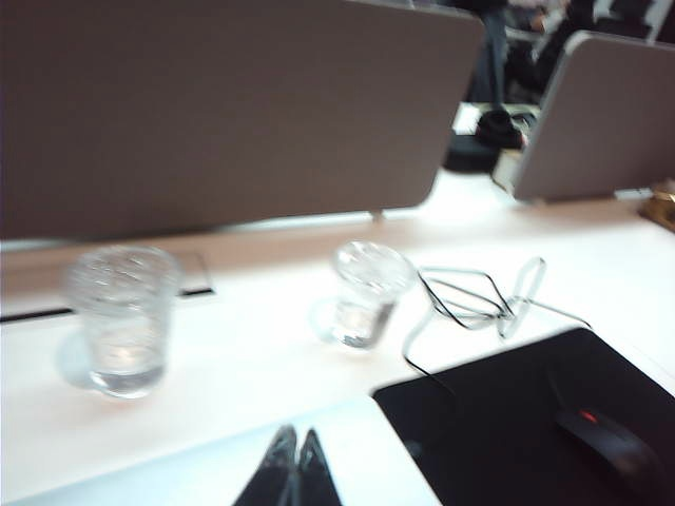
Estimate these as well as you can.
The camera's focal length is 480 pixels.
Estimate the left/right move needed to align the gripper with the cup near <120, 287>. left 18.6 centimetres
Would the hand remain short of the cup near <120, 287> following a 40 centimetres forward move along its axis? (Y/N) N
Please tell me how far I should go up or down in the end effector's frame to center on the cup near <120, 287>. down 14.4 centimetres
